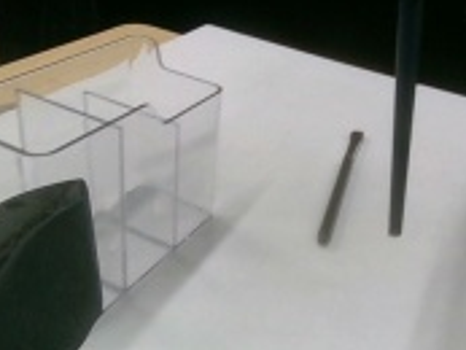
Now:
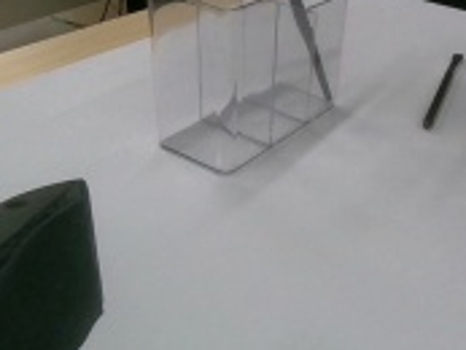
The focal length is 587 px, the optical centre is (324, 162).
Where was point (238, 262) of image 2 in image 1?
out of view
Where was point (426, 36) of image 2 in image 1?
[316, 104]
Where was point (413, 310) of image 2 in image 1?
out of view
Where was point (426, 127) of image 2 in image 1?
[323, 243]
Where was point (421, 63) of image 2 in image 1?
[316, 144]
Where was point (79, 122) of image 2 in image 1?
out of view
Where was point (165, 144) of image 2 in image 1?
out of view
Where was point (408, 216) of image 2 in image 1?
out of view
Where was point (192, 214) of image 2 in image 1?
out of view
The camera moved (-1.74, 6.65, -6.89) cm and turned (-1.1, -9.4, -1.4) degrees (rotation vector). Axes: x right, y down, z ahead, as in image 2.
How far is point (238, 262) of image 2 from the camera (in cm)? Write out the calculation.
Match in image 1: out of view, so can't triangulate
Depth by eye ≈ 28.5 cm
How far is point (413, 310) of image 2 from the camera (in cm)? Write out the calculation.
Match in image 1: out of view, so can't triangulate
Depth by eye ≈ 26.7 cm
